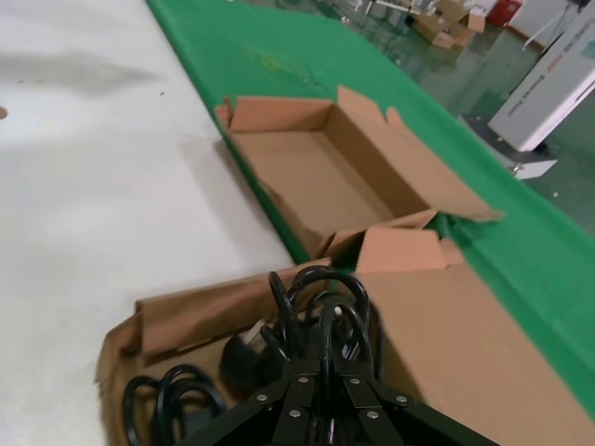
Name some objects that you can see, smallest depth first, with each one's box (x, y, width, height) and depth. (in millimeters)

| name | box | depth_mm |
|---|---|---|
| open cardboard box | [97, 227, 498, 219] | 379 |
| open cardboard box | [217, 86, 283, 172] | 547 |
| white machine | [463, 2, 132, 177] | 2000 |
| open cardboard box | [413, 0, 72, 49] | 4649 |

